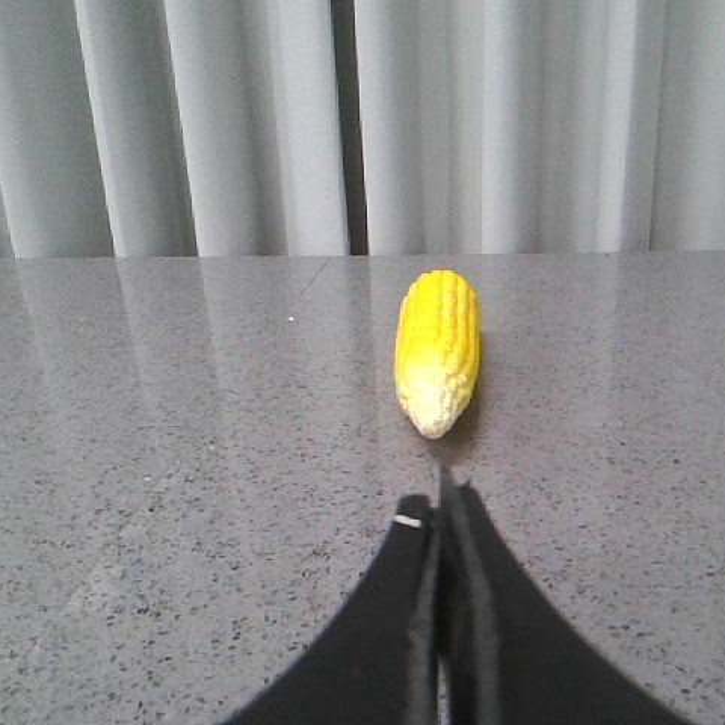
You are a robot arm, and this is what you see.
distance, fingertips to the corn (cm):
27.5
